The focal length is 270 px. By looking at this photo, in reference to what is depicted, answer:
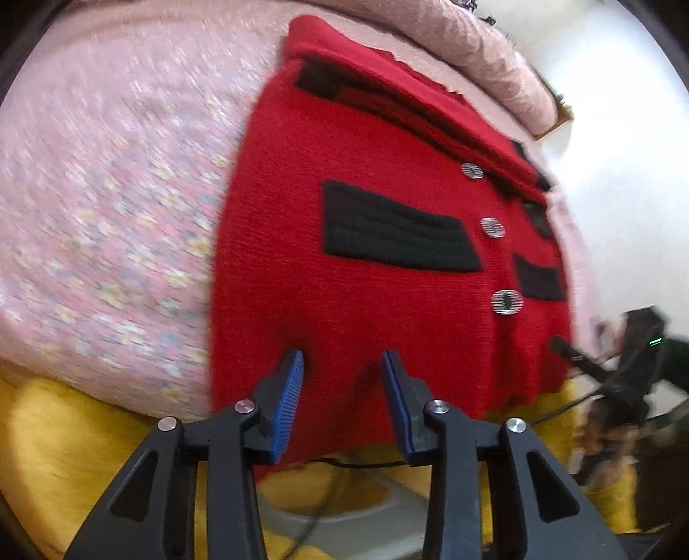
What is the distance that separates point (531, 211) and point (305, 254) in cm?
33.9

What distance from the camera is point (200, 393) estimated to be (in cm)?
9.5

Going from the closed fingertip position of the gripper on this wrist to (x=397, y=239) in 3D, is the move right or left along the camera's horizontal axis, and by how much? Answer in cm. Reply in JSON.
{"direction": "right", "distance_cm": 3.0}

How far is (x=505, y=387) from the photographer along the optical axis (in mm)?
173

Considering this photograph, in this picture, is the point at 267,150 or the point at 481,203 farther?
the point at 481,203

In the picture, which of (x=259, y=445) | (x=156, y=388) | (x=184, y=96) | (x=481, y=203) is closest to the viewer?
(x=259, y=445)

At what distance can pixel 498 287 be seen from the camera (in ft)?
0.61

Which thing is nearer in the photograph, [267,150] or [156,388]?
[156,388]

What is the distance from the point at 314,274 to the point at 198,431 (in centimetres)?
8.1

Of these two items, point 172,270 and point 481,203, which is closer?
point 172,270

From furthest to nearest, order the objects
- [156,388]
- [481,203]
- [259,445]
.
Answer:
[481,203] > [156,388] > [259,445]

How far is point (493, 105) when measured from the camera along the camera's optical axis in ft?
1.63

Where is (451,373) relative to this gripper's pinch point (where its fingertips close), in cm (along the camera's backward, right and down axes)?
(-1.5, 6.5, 1.6)

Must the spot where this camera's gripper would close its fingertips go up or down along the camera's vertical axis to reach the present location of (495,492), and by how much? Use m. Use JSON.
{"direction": "down", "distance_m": 0.024}

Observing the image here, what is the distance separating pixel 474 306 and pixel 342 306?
9.7 cm

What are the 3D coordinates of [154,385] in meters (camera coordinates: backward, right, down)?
(-0.085, -0.080, 0.041)

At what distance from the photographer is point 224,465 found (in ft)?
0.16

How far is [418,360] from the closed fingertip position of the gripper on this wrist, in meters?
0.04

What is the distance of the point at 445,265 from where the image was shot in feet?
0.53

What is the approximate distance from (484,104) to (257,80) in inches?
21.91

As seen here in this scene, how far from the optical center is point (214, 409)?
9.5 cm

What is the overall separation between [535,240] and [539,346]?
152 millimetres

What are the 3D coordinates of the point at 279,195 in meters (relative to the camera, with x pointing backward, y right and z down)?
(-0.122, -0.032, -0.046)

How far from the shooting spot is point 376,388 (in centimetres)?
12.4

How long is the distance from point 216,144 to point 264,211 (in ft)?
0.19

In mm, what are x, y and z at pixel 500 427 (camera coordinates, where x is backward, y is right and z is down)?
(-65, 49, 44)

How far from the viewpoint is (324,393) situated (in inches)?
4.49
